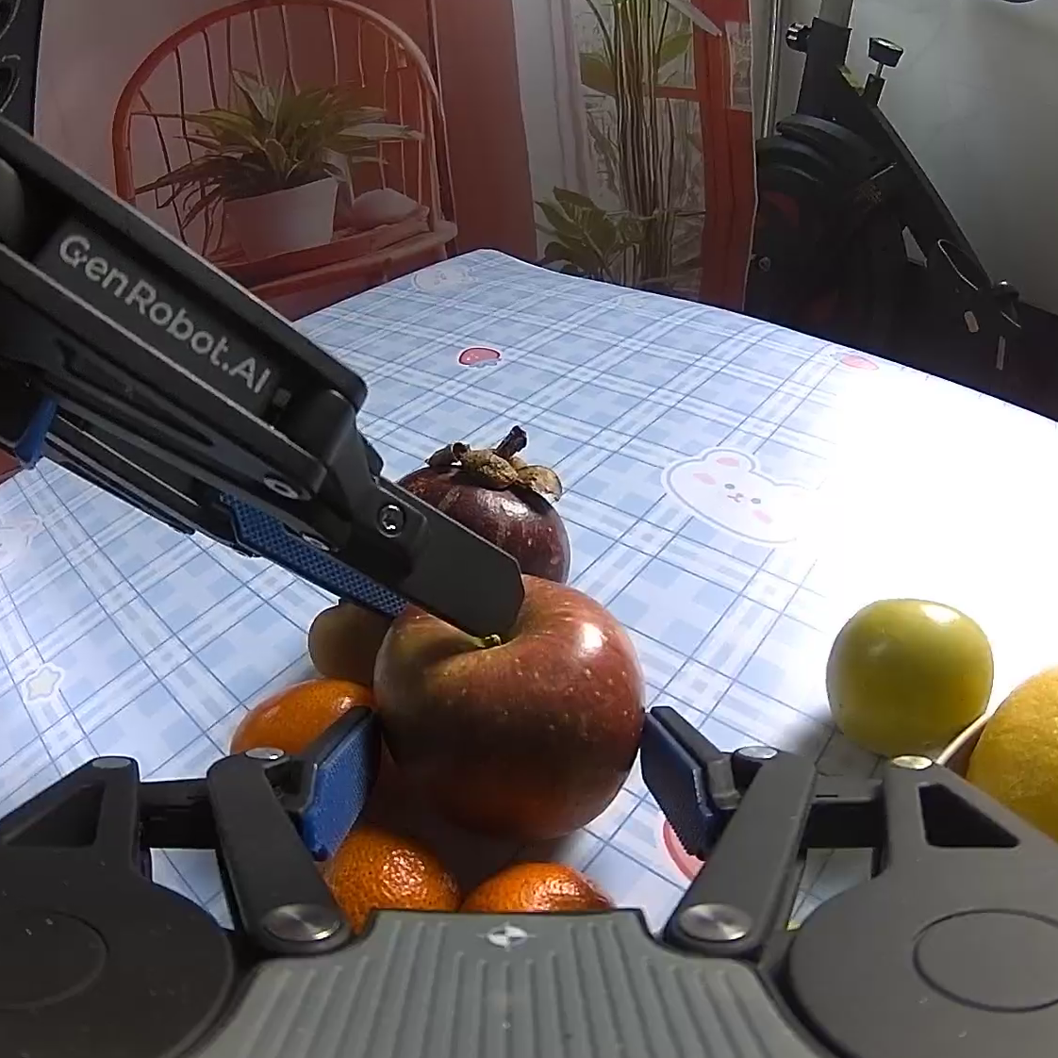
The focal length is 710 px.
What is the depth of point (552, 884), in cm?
12.8
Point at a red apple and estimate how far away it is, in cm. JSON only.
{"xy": [520, 731], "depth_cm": 11.9}
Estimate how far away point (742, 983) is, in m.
0.05
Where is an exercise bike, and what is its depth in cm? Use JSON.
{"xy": [866, 258], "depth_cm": 91.6}
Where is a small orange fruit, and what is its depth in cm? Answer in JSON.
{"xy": [378, 871], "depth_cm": 12.8}
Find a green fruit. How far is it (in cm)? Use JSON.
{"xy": [907, 667], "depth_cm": 15.3}
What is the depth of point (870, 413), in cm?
31.4
